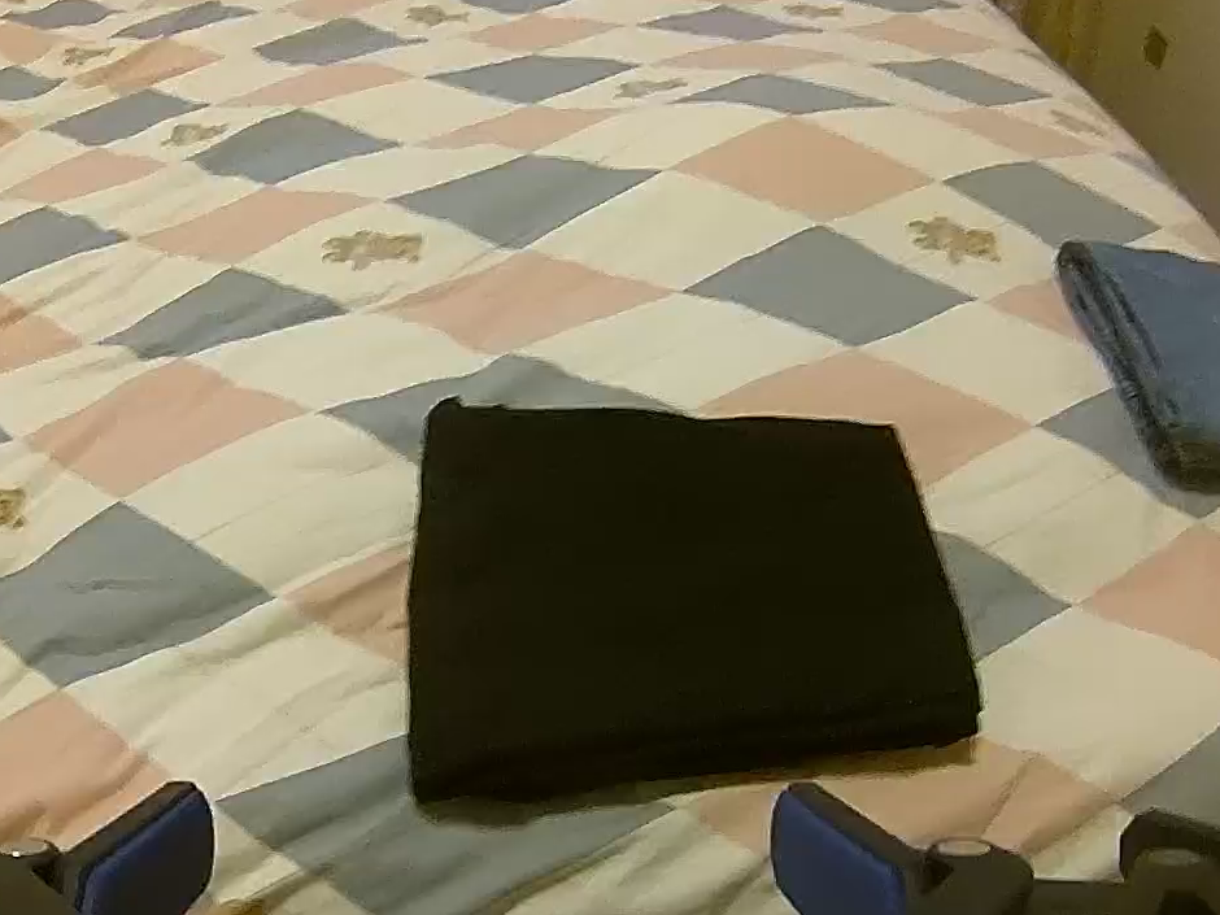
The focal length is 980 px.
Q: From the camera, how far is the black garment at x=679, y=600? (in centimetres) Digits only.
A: 49.6
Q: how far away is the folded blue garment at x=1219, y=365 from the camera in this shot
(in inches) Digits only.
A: 22.0
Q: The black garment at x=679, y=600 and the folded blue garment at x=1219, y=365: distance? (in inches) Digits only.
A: 18.5
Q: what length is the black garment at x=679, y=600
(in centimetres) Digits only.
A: 28.9
